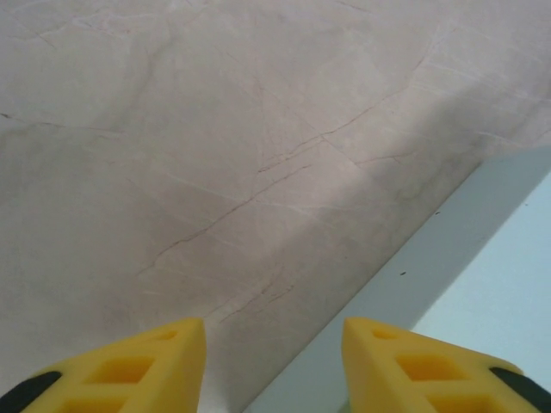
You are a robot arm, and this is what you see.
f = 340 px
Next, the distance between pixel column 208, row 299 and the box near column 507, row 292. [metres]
0.096m
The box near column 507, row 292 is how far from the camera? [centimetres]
10.2cm
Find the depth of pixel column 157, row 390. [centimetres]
5.8cm
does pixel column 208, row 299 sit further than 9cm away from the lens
yes
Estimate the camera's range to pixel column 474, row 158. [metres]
0.151m
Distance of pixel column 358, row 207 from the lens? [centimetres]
13.5cm
